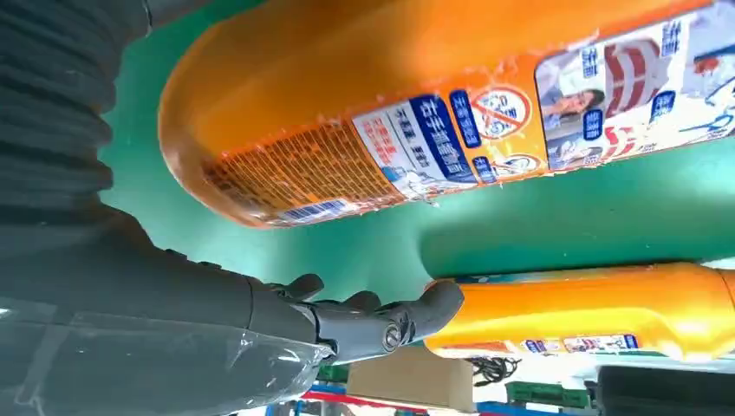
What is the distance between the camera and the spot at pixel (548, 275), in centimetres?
The camera is 33.6cm from the spot at pixel (548, 275).
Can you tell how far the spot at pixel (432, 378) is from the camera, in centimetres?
The depth is 72.9cm.
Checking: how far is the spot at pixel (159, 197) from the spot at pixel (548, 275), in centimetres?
~34.9cm
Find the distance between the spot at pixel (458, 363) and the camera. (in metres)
Somewhere near 0.734m.
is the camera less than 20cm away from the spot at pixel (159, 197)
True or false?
False
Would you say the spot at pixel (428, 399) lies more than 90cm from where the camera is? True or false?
False
